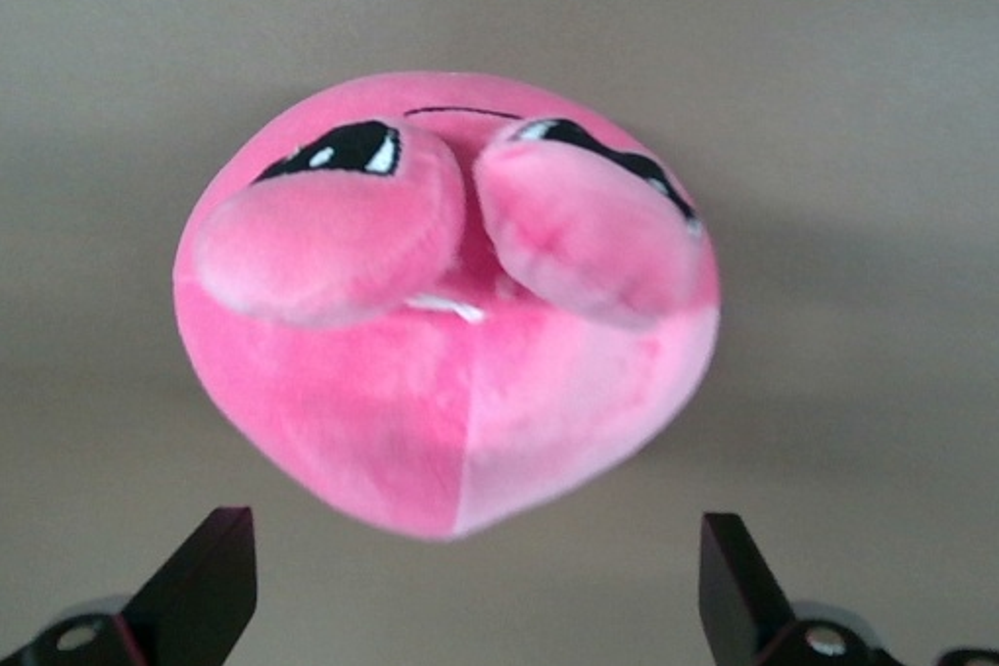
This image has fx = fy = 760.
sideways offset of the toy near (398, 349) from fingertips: Left: 25 millimeters
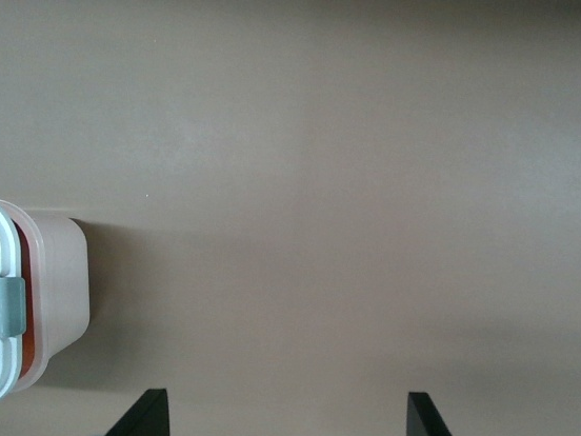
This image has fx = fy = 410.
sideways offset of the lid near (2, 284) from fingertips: Left: 336 millimeters
